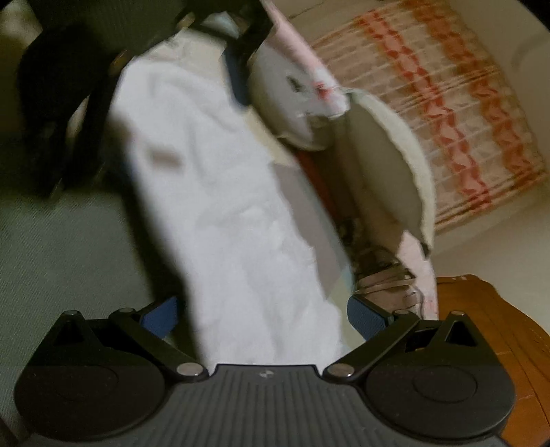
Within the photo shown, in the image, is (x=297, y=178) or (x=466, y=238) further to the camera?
(x=466, y=238)

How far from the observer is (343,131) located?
0.635 meters

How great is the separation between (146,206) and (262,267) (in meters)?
0.111

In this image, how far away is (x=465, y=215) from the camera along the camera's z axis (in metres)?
1.822

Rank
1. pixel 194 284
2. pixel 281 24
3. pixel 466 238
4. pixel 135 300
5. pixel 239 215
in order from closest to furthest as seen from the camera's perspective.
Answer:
pixel 135 300 < pixel 194 284 < pixel 239 215 < pixel 281 24 < pixel 466 238

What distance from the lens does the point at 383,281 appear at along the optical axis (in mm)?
563

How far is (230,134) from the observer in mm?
276

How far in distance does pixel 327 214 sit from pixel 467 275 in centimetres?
136.0

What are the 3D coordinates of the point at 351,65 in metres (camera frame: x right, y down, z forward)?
(0.827, -1.651, 1.974)

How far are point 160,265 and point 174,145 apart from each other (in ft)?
0.352

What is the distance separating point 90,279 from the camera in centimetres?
9.9

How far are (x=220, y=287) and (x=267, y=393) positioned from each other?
12.8 cm

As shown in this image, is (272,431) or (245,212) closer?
(272,431)

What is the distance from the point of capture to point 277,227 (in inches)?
11.01

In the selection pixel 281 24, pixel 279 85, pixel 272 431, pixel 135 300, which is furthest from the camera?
pixel 281 24

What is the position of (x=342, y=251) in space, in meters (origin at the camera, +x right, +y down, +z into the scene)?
(0.170, 0.033, 0.554)

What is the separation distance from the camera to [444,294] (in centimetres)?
112.6

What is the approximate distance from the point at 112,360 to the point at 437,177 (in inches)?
98.66

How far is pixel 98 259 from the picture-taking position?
0.107 metres

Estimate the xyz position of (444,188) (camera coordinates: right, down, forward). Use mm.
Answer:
(1617, -441, 1891)

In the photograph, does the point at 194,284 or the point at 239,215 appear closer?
the point at 194,284

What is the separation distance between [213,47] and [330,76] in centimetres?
43.6

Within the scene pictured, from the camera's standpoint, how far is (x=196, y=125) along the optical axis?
0.225 metres
